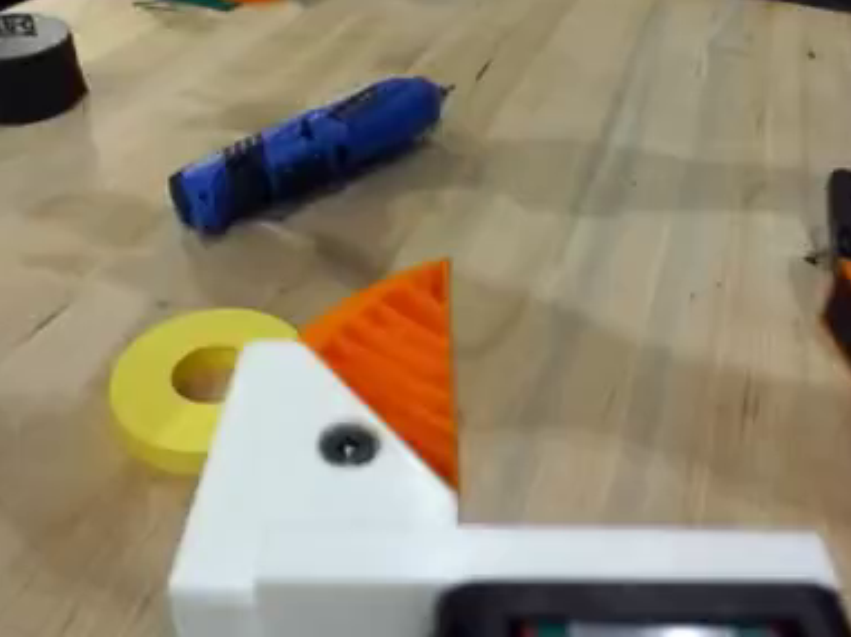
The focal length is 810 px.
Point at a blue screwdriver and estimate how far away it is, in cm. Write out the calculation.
Position in the image: (302, 157)
Endpoints: (297, 114), (328, 186)
Span in pixels = sqrt((328 - 297)^2 + (186 - 114)^2) = 78 px
Real span ≈ 4.9 cm
Distance from the camera = focal length * real span / span in pixels = 810 * 4.9 / 78 = 50.9 cm
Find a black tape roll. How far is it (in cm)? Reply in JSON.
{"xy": [10, 63], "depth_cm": 53.9}
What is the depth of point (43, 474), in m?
0.33
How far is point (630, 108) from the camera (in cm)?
65.6
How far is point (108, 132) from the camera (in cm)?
56.1
